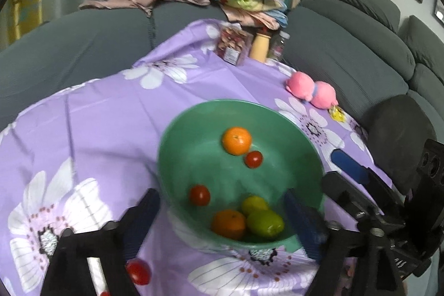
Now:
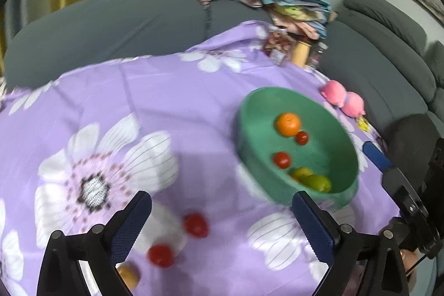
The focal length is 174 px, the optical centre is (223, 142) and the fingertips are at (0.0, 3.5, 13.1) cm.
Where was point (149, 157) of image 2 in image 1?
[84, 207]
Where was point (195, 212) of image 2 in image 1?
[134, 260]
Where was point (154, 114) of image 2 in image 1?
[89, 153]
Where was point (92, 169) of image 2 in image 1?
[43, 223]
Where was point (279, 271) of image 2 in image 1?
out of view
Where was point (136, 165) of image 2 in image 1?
[74, 216]
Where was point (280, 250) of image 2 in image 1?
[226, 295]
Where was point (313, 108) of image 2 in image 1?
[266, 115]
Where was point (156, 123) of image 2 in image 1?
[89, 166]
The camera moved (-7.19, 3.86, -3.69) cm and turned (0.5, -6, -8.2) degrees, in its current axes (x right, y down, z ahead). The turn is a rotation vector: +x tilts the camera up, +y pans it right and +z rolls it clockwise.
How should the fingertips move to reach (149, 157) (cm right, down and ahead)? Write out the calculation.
Same point in image 1: (84, 207)
Lens distortion: too large to triangulate
Estimated depth ≈ 20.6 cm
Right of the camera ≈ -9.4 cm
Down from the camera ≈ 1.9 cm
From the fingertips = (right, down, depth) - fingertips = (-9.4, 1.9, 20.6) - (0.0, 3.5, 13.1) = (-9.4, -1.6, 7.5) cm
Would the fingertips close on that exact spot? no
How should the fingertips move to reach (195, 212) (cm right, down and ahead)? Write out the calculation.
Same point in image 1: (134, 260)
Lens distortion: too large to triangulate
Estimated depth ≈ 19.7 cm
Right of the camera ≈ -3.4 cm
Down from the camera ≈ 8.5 cm
From the fingertips = (right, down, depth) - fingertips = (-3.4, 8.5, 19.7) - (0.0, 3.5, 13.1) = (-3.4, 5.0, 6.6) cm
Would the fingertips close on that exact spot? no
